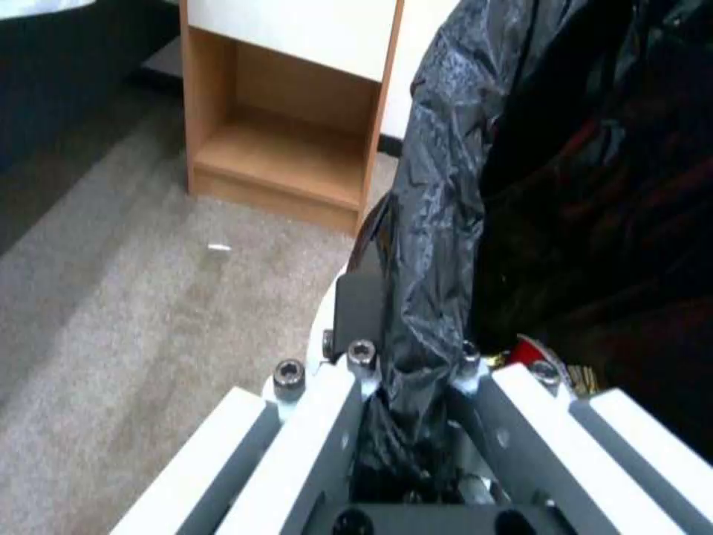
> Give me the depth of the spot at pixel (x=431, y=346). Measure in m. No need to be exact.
From the lens, the spot at pixel (x=431, y=346) is about 0.09 m away.
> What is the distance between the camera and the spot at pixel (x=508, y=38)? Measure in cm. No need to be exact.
The estimated depth of the spot at pixel (x=508, y=38) from the camera is 11 cm.
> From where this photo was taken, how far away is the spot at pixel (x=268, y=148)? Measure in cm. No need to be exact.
From where the picture was taken, the spot at pixel (x=268, y=148) is about 87 cm away.
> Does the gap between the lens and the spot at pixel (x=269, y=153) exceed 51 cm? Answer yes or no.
yes
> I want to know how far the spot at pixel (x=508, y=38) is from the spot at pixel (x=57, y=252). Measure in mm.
In the real scene, the spot at pixel (x=508, y=38) and the spot at pixel (x=57, y=252) are separated by 767 mm, point to point.
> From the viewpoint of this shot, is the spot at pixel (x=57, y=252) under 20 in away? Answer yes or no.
no
